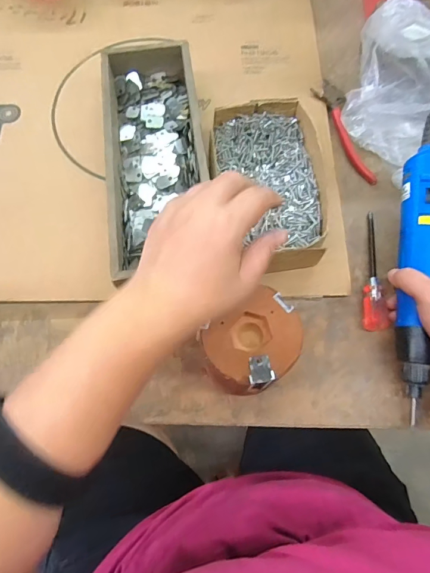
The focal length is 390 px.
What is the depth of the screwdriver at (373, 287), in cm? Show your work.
Edge pixels: (372, 214), (371, 332)
Actual size across the view ~ 12.6 cm
Apparent size = sqrt((372 - 371)**2 + (332 - 214)**2) = 118 px
Depth = focal length * actual size / apparent size = 390 * 12.6 / 118 = 41.6 cm
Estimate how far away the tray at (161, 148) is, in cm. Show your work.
Edge pixels: (115, 45), (127, 279)
Actual size across the view ~ 25.4 cm
Apparent size = sqrt((127 - 115)**2 + (279 - 45)**2) = 234 px
Depth = focal length * actual size / apparent size = 390 * 25.4 / 234 = 42.3 cm
